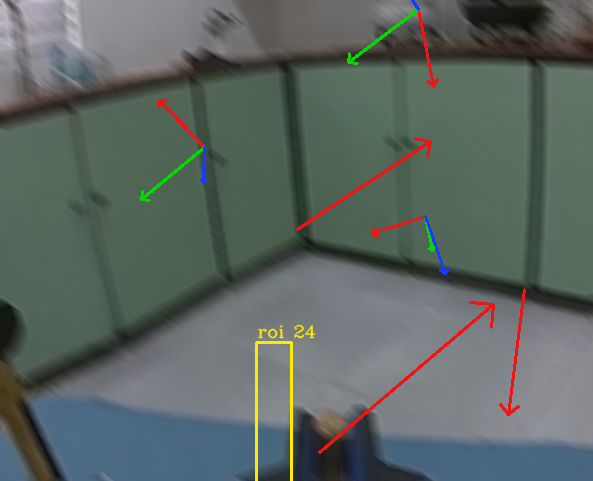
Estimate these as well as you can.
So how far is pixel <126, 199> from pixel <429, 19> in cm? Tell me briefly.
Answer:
Somewhere around 122 cm.
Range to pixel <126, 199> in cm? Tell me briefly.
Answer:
Roughly 162 cm.
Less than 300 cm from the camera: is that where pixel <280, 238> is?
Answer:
yes
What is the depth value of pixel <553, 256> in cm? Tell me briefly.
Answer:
Close to 160 cm.
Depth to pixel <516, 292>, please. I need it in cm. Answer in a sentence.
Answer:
That's 175 cm.
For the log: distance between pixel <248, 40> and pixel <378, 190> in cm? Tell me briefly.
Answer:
Estimated: 112 cm.
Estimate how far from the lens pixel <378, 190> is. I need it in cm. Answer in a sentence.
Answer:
The depth is 197 cm.
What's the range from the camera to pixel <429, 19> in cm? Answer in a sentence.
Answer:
Its depth is about 190 cm.
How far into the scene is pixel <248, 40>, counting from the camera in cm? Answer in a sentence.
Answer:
I'd say 258 cm.
